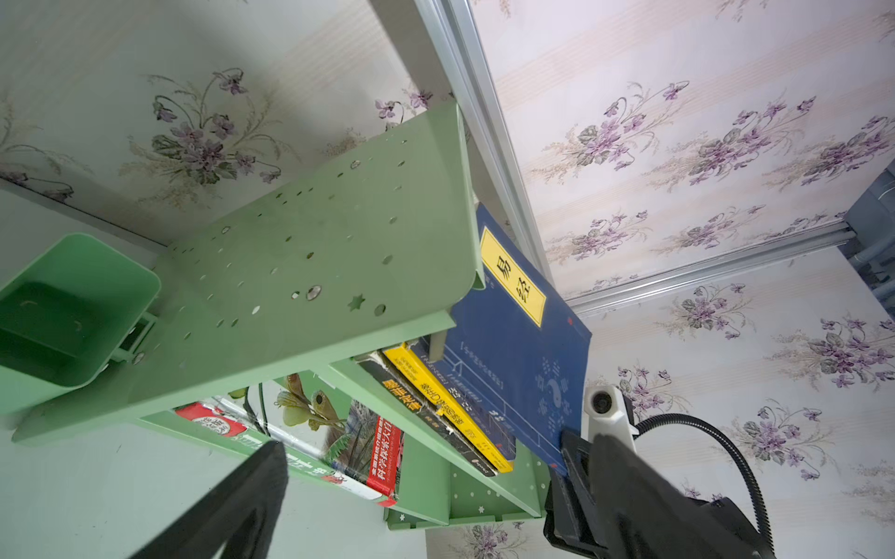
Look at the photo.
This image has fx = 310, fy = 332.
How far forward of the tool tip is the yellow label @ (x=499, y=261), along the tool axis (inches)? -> 6.3 inches
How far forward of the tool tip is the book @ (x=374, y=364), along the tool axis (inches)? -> 2.7 inches
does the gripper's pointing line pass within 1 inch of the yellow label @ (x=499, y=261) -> No
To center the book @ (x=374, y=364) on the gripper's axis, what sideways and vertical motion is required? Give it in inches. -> 1.4 inches left; 1.1 inches down
